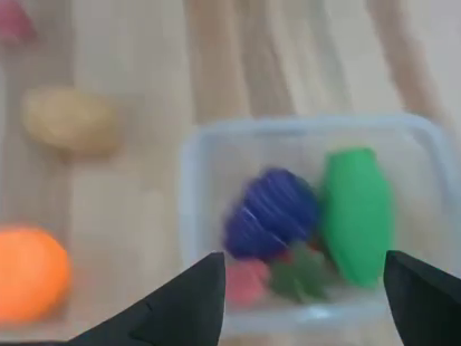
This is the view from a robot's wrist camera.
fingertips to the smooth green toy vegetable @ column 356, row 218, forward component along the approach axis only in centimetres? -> 10.8 centimeters
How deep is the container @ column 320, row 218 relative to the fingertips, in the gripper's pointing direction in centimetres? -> 11.2 centimeters
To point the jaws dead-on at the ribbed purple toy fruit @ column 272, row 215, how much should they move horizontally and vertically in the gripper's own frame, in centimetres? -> 1.0 centimeters to the left, 2.6 centimeters down
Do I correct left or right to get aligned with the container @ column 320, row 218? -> Right
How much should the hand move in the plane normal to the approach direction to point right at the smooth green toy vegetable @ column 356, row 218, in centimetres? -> 4.1 centimeters to the right, 3.1 centimeters down
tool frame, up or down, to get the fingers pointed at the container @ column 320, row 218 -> Down
